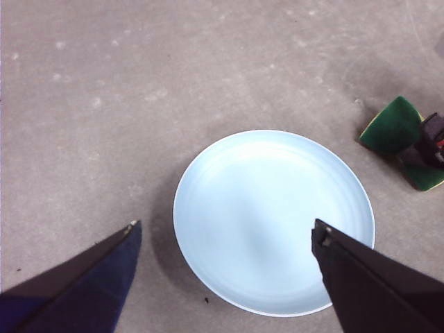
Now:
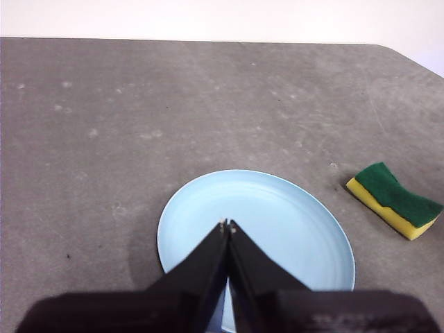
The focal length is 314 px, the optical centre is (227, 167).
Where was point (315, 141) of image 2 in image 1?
[337, 72]
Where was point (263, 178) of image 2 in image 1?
[277, 136]
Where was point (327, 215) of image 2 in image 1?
[347, 172]
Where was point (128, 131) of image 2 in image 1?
[132, 94]
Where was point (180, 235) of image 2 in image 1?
[197, 211]
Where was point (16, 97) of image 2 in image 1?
[13, 71]
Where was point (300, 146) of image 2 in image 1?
[320, 82]
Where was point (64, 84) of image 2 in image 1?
[57, 45]
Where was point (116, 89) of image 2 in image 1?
[112, 41]
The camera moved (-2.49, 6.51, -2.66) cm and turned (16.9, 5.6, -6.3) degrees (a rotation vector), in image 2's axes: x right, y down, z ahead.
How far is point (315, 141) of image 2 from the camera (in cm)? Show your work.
Same point in image 1: (337, 72)
Lens distortion: small
Corrected for the turn = (337, 72) rotated by (-16.9, -5.6, 6.3) degrees = (304, 179)
Shift in y = 179 − 141 = 38 px
Pixels from centre = 179 − 167 = 12 px
Depth = (focal length × move down − pixels from centre × move ahead) ÷ shift = (314 × 6.51 − 12 × (-2.66)) ÷ 38 = (2044.14 − (-31.92)) ÷ 38 = 2076.06 ÷ 38 = 54.6 cm
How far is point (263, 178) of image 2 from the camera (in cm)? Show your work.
Same point in image 1: (277, 136)
Lens distortion: small
Corrected for the turn = (277, 136) rotated by (-16.9, -5.6, 6.3) degrees = (244, 233)
Shift in y = 233 − 178 = 55 px
Pixels from centre = 233 − 167 = 66 px
Depth = (focal length × move down − pixels from centre × move ahead) ÷ shift = (314 × 6.51 − 66 × (-2.66)) ÷ 55 = (2044.14 − (-175.56)) ÷ 55 = 2219.7 ÷ 55 = 40.4 cm
